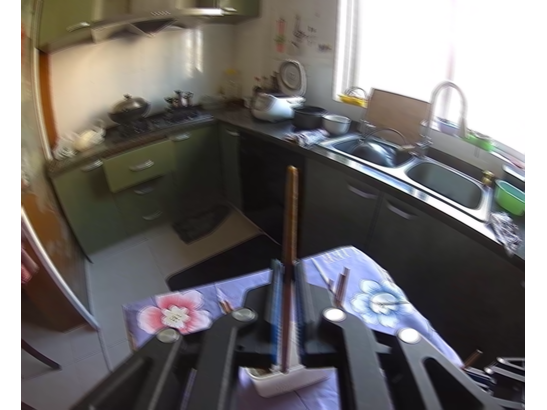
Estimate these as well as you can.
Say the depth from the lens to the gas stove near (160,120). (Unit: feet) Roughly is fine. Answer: 5 feet
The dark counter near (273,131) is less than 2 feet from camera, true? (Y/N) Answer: N
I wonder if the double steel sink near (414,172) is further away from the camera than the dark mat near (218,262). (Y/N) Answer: N
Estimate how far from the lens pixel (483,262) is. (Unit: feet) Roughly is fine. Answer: 2 feet
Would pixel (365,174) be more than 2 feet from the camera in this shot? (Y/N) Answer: Y
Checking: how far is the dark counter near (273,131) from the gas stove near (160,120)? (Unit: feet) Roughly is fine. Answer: 3 feet
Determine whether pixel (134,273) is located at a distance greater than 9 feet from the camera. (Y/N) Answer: N
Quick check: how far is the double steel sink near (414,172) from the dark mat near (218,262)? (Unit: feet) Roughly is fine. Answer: 4 feet
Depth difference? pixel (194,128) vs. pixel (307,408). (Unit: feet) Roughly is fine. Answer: 4 feet
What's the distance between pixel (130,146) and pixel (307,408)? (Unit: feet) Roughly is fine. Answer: 5 feet
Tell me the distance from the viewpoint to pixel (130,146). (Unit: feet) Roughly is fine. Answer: 4 feet
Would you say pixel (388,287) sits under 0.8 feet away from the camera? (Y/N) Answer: N
